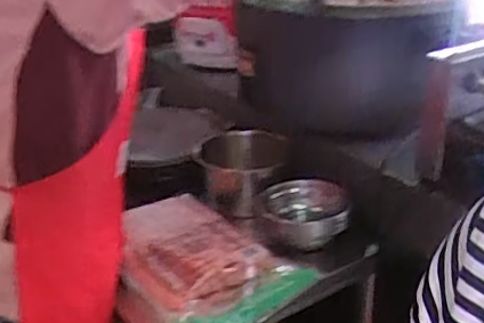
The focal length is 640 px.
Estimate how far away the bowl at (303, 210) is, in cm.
118.2
